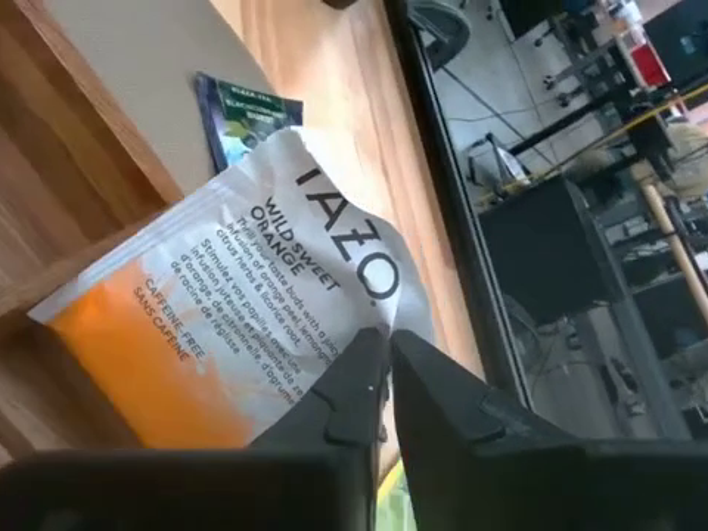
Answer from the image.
closest to lens, the spot at pixel x=297, y=291 or the spot at pixel x=382, y=472: spot at pixel x=297, y=291
the spot at pixel x=537, y=61 distance to camera (mm): 4587
the orange tea packet located at x=232, y=317 distance to camera (mm): 103
estimated depth of the spot at pixel x=477, y=90 (mm): 3419
sensor-to-spot at pixel x=449, y=487 distance (mm): 72
more remote of the spot at pixel x=559, y=78 and the spot at pixel x=205, y=174: spot at pixel x=559, y=78
